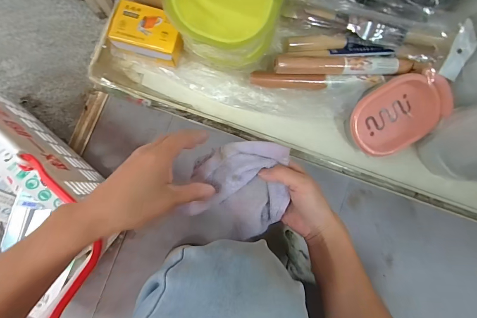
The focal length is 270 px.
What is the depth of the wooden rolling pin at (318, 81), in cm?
43.4
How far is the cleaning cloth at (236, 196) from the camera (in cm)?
35.5
